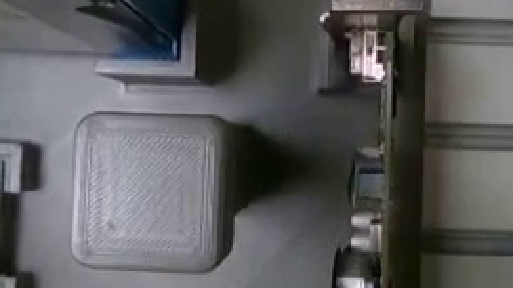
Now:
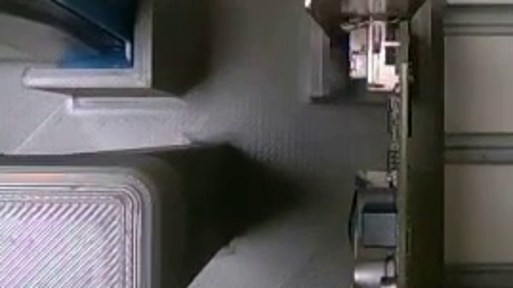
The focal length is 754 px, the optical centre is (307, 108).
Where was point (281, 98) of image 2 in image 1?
[293, 89]
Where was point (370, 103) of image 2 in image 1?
[366, 95]
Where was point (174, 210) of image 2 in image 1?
[230, 146]
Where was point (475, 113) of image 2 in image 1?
[451, 106]
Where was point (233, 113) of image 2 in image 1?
[255, 101]
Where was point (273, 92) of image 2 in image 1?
[287, 85]
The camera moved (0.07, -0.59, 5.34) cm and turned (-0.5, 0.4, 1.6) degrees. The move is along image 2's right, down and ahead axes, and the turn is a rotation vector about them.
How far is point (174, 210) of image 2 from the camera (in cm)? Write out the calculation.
Match in image 1: (230, 146)
Lens distortion: small
Without the rotation = (230, 146) rotated by (0.5, -0.4, -1.6) degrees = (226, 142)
Parallax in y = 142 - 210 = -68 px
Pixels from centre = 142 - 108 = 34 px
Depth = (focal length * move down - pixels from centre * move ahead) / parallax = (754 * (-0.59) - 34 * 5.34) / (-68) = (-444.86 - 181.56) / (-68) = -626.42 / (-68) = 9.2 cm
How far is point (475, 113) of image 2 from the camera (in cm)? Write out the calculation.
Match in image 1: (451, 106)
Lens distortion: small
Without the rotation = (451, 106) rotated by (0.5, -0.4, -1.6) degrees = (445, 95)
Parallax in x = 445 - 475 = -30 px
Pixels from centre = 445 - 307 = 138 px
Depth = (focal length * move right - pixels from centre * move ahead) / parallax = (754 * 0.07 - 138 * 5.34) / (-30) = (52.78 - 736.92) / (-30) = -684.14 / (-30) = 22.8 cm
